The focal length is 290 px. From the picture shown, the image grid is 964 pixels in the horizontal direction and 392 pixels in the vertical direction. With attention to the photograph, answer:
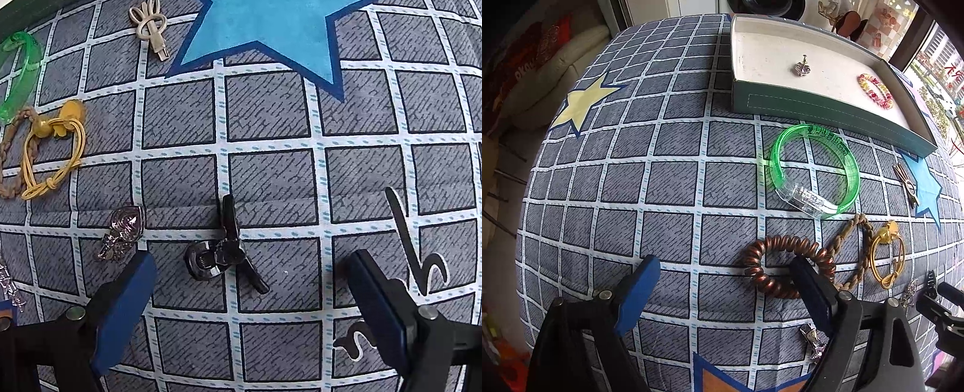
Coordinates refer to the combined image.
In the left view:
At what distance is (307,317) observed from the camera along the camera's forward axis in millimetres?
120

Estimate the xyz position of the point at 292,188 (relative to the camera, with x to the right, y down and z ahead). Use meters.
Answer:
(0.022, -0.003, 0.124)

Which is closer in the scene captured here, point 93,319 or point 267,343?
point 93,319

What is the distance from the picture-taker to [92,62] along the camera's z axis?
0.475 ft

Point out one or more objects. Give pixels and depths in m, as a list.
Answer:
- silver ornate brooch [121, 233]: 0.130 m

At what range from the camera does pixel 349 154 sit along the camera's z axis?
0.121 meters

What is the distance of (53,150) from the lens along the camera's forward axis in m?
0.146

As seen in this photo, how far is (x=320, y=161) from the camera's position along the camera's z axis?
0.402ft

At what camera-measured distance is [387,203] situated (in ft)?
0.387

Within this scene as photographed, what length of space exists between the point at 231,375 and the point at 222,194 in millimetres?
91

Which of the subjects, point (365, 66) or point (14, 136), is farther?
point (14, 136)

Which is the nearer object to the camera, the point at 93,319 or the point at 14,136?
the point at 93,319

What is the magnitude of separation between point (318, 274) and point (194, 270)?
0.179ft

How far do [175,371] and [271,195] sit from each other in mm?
104

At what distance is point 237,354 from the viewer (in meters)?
0.124

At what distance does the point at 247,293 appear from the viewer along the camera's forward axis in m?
0.125

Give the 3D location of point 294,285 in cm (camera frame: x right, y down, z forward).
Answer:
(2.3, 4.0, 12.2)

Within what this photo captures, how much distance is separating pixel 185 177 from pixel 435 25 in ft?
0.549
